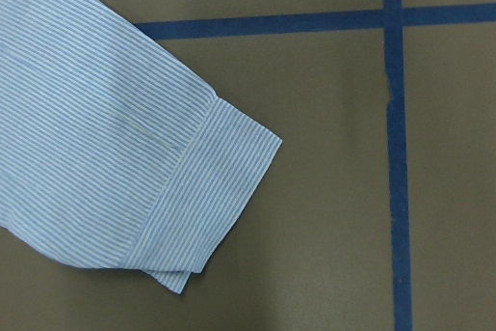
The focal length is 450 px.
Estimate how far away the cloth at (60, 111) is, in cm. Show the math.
True span ~ 13.5 cm
Edge pixels: (2, 226), (113, 11)
Span in pixels = sqrt((113 - 2)**2 + (226 - 11)**2) = 242 px
Depth = focal length * true span / span in pixels = 450 * 13.5 / 242 = 25.1 cm
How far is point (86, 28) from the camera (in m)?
0.246
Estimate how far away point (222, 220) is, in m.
0.244
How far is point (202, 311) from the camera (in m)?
0.249
